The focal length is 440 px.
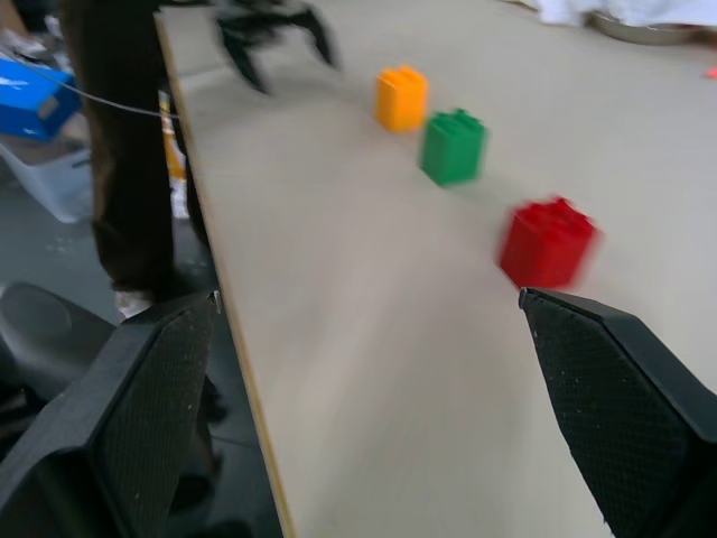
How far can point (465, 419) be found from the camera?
0.17 metres

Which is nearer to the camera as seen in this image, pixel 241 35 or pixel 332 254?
pixel 332 254

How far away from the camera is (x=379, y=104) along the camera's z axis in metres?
0.36

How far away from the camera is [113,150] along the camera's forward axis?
88.7 cm

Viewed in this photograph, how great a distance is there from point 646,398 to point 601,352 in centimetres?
1.2

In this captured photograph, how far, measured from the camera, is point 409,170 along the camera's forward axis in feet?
1.04

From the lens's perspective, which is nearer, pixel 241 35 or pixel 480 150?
pixel 480 150

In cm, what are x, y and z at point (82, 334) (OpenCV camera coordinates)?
(-23.5, 6.0, 38.4)

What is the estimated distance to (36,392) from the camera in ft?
1.17

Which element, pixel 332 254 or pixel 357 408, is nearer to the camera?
pixel 357 408

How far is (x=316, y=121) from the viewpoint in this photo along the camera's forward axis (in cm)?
37.3

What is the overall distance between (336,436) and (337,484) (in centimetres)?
1.8

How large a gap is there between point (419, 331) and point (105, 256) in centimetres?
103.3

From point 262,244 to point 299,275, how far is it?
34 millimetres

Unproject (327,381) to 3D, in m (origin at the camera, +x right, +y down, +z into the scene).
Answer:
(-0.011, 0.050, 0.190)

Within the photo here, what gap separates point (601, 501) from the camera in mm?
73

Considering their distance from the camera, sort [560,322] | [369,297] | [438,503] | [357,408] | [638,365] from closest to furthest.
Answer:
[638,365], [560,322], [438,503], [357,408], [369,297]

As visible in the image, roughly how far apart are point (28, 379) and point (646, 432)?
42.3 cm

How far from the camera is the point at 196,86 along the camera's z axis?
430 millimetres

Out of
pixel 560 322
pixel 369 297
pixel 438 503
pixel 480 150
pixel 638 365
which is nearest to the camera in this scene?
pixel 638 365

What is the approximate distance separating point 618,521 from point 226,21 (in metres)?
0.43

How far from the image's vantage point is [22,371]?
0.35 meters

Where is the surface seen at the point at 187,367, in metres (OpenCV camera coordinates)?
(-0.030, 0.019, 0.082)
